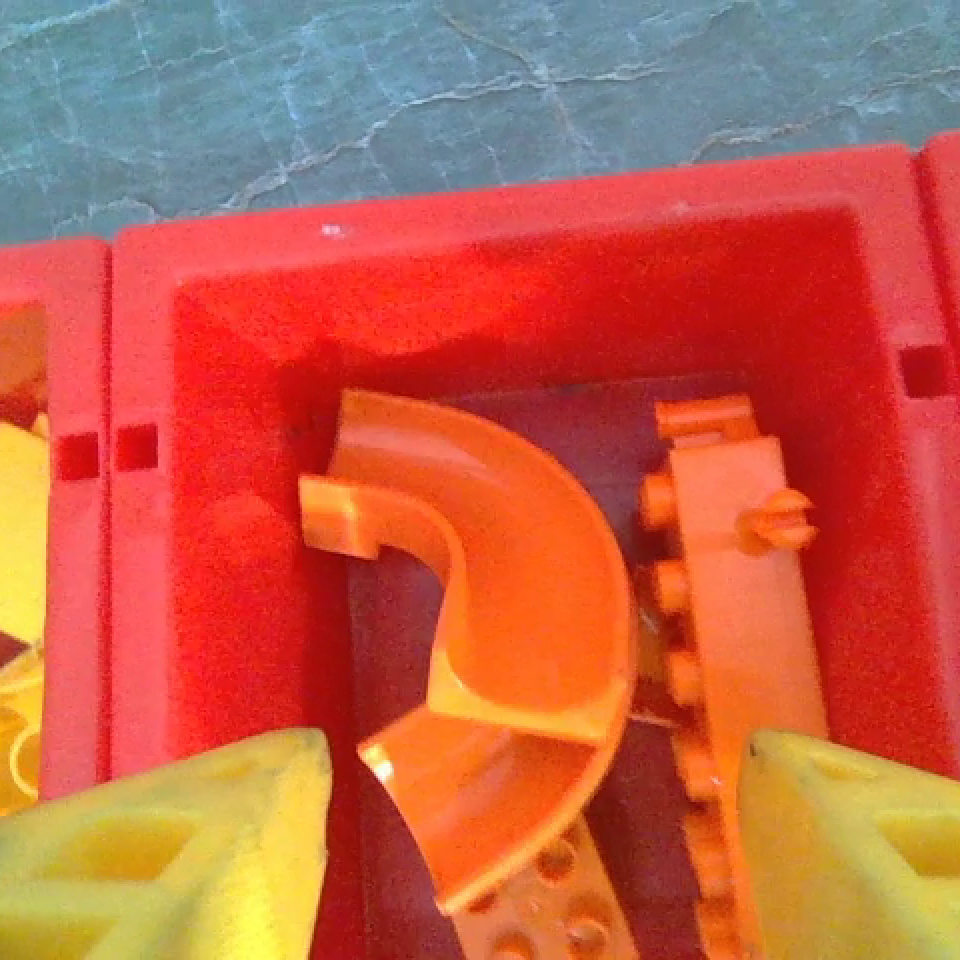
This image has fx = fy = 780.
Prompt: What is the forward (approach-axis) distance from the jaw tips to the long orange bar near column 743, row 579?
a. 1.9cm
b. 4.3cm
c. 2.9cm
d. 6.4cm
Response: b

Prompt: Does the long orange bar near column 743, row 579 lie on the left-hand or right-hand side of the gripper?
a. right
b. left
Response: a

